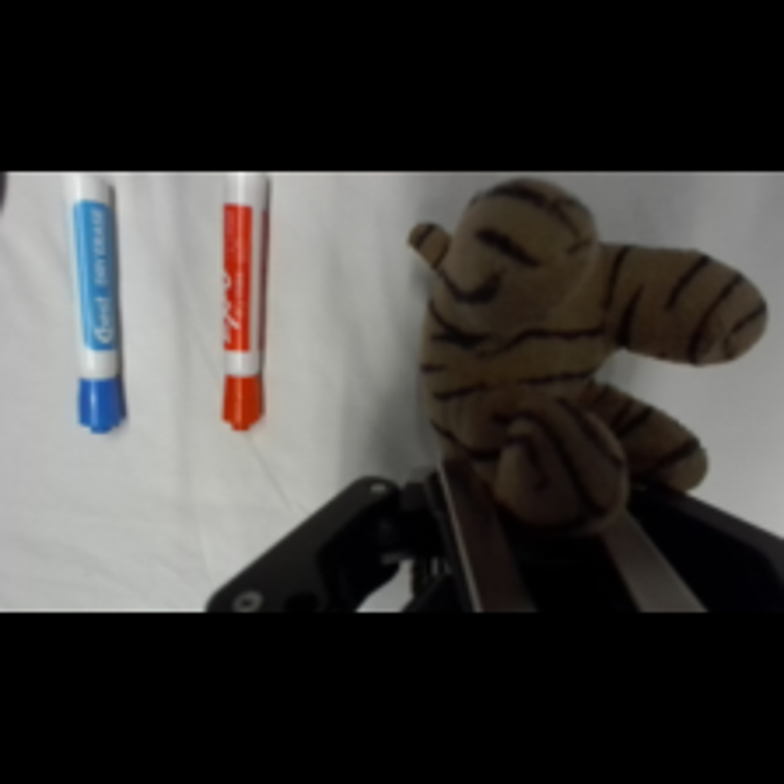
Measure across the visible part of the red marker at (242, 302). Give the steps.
Physical size ≈ 1.7 cm
Edge pixels: (227, 302), (265, 303)
Size in pixels = sqrt((265 - 227)^2 + (303 - 302)^2) = 38 px
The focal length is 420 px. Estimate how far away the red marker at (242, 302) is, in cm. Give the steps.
Depth = focal length * physical size / size in pixels = 420 * 1.7 / 38 = 18.8 cm
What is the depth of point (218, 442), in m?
0.227
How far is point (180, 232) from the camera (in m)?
0.203
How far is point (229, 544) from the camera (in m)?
0.240
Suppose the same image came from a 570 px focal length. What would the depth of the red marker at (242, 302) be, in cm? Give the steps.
Depth = focal length * physical size / size in pixels = 570 * 1.7 / 38 = 25.5 cm
